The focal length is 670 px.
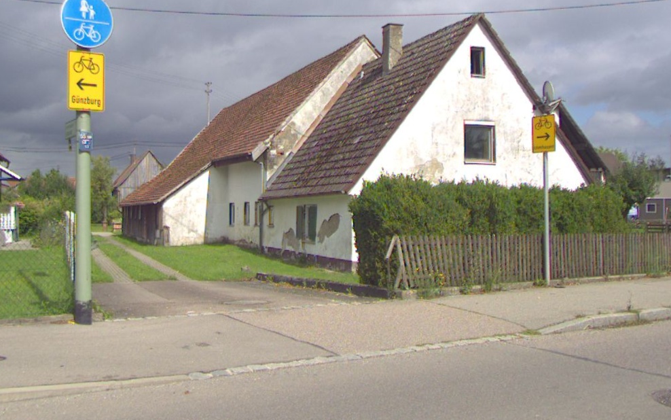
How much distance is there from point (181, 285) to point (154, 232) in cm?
1849

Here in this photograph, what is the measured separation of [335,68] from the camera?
2730cm

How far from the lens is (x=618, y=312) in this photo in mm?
9360

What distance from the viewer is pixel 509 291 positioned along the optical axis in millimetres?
10859

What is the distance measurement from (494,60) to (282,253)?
9204mm

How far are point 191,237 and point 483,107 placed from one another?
14689 mm

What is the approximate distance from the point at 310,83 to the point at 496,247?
53.1ft

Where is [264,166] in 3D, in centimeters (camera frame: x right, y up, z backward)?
(-278, 163, -2590)

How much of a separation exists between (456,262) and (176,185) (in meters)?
20.8

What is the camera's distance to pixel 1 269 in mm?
14579

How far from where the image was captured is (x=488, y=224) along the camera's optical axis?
13739 millimetres

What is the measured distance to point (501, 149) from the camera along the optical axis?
70.8ft

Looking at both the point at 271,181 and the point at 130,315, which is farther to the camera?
the point at 271,181

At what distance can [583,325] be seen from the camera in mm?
8763

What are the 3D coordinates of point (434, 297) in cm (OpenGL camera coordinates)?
(141, -122, -1022)

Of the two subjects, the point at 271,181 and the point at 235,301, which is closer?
the point at 235,301

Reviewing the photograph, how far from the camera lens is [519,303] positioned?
31.3ft

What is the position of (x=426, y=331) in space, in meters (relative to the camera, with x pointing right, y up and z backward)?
(0.98, -1.30, -7.72)

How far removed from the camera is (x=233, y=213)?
29255 mm

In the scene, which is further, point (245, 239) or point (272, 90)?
point (272, 90)

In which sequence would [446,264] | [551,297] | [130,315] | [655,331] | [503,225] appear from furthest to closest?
[503,225] → [446,264] → [551,297] → [655,331] → [130,315]

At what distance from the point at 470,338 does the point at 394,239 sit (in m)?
3.18

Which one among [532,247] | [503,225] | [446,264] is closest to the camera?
[446,264]
